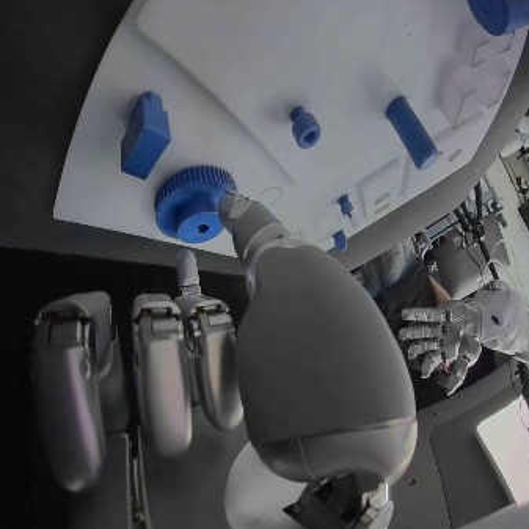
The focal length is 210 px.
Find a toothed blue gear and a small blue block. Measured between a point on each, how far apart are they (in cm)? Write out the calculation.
Toothed blue gear: pixel (187, 203), depth ≈ 12.5 cm
Small blue block: pixel (148, 134), depth ≈ 6.5 cm
Gap in the image plane ≈ 0.5 cm
Depth gap = 12.5 - 6.5 = 6.0 cm
Distance = √(gap in the image plane² + depth gap²) = √(0.5² + 6.0²) = 6.0 cm
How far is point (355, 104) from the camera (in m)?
0.092
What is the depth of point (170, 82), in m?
0.071
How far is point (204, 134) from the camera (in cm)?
10.0
